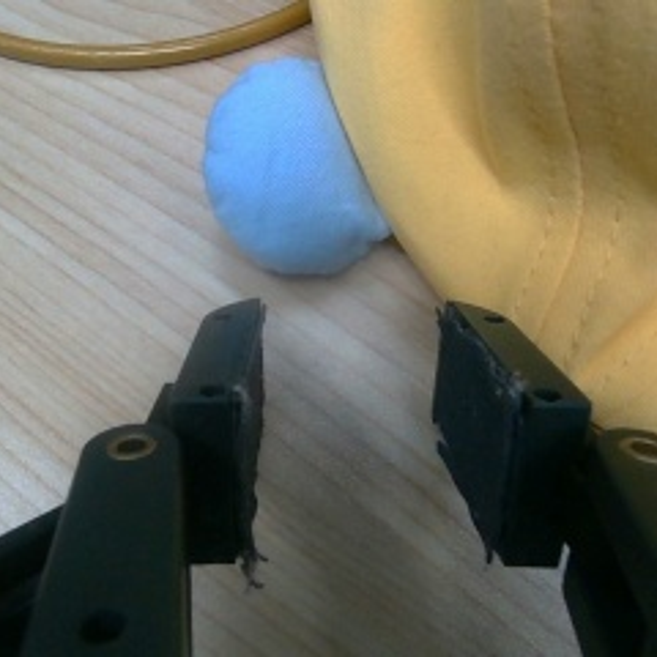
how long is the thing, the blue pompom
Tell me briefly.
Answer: 42 mm or so.
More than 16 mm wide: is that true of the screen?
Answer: The camera can't see the screen from here.
